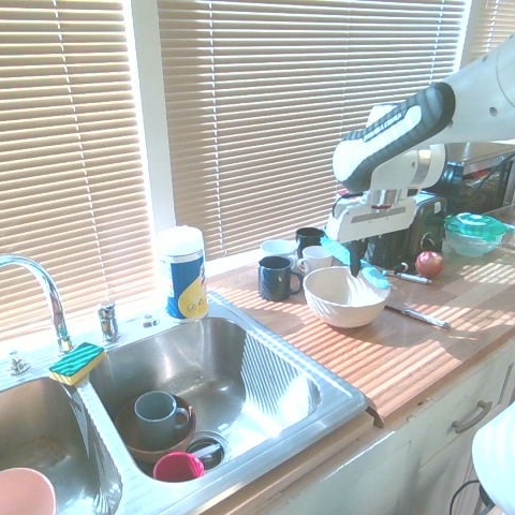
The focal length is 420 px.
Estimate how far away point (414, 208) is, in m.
0.847
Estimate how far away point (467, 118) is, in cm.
48.0
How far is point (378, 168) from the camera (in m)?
0.635
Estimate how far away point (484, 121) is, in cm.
47.1
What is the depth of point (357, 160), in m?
0.639
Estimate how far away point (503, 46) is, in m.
0.447
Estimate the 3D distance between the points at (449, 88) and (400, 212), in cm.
38.8
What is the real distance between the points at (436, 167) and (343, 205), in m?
0.170
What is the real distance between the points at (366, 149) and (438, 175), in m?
0.144
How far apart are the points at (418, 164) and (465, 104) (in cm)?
18.2
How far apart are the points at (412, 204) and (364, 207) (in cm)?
12.0
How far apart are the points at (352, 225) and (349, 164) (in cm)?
18.4
